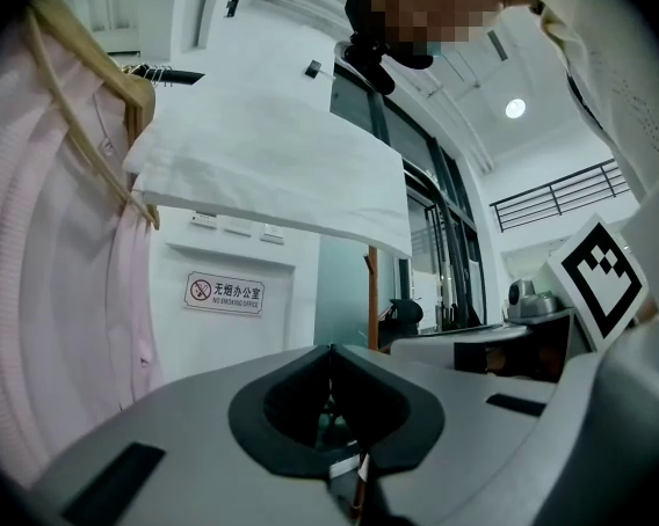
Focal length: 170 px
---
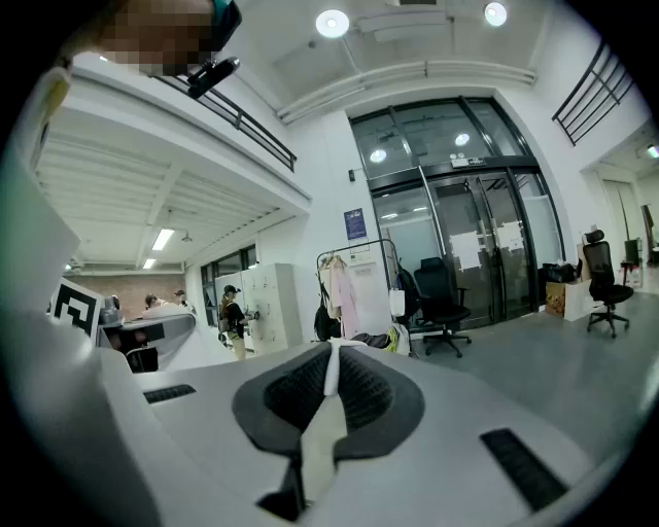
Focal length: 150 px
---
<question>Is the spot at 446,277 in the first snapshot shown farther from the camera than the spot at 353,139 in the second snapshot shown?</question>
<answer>No.</answer>
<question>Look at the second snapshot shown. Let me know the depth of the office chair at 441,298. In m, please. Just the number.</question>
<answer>2.02</answer>
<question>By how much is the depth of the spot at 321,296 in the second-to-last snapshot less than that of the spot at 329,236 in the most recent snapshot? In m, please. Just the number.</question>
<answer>1.49</answer>
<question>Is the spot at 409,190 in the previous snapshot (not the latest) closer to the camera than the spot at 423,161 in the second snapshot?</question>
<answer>Yes.</answer>
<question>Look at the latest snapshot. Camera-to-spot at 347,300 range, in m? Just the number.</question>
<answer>1.95</answer>
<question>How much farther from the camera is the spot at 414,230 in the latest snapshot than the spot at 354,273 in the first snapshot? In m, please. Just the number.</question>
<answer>1.20</answer>
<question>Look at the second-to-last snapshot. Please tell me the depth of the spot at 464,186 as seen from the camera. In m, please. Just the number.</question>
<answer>2.84</answer>
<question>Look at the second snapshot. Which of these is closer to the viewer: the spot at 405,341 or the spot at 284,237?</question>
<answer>spot at 405,341</answer>
